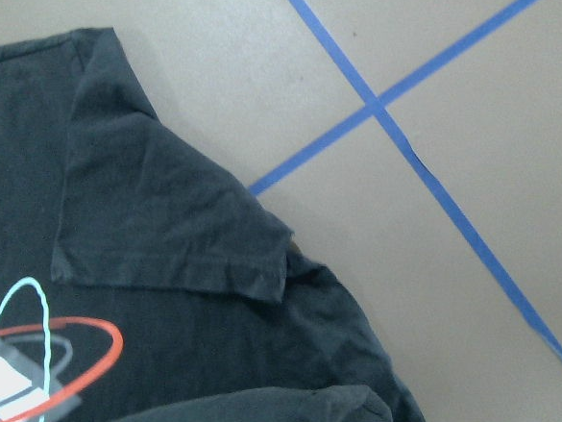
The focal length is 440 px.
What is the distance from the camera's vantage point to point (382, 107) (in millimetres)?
343

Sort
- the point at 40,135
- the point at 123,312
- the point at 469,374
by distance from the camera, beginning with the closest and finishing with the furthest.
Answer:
1. the point at 469,374
2. the point at 123,312
3. the point at 40,135

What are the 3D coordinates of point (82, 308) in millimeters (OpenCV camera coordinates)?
(-154, 75, 344)

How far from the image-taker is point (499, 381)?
0.31 m

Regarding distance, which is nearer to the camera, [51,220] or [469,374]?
[469,374]

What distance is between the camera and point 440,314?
0.32 m

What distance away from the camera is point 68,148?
1.181ft

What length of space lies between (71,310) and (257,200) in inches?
6.64

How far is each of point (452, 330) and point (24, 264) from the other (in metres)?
0.33

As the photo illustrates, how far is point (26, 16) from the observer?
388 mm

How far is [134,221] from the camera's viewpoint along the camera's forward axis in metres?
0.34

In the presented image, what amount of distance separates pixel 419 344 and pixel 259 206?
152 millimetres

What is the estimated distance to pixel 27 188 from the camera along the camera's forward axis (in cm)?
36.3

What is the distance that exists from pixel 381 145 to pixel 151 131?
0.18 m

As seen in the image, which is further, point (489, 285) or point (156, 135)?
point (156, 135)

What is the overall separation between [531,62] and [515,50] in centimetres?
1.5

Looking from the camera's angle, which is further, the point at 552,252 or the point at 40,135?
the point at 40,135

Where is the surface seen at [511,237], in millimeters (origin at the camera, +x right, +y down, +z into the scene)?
(167, 20, 321)

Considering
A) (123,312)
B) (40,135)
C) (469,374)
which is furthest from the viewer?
(40,135)

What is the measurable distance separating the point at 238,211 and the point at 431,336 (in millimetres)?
166

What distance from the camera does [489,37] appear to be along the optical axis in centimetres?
34.3

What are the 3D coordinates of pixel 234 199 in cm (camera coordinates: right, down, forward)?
(-3.4, -0.8, 32.7)

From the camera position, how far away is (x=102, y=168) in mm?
354
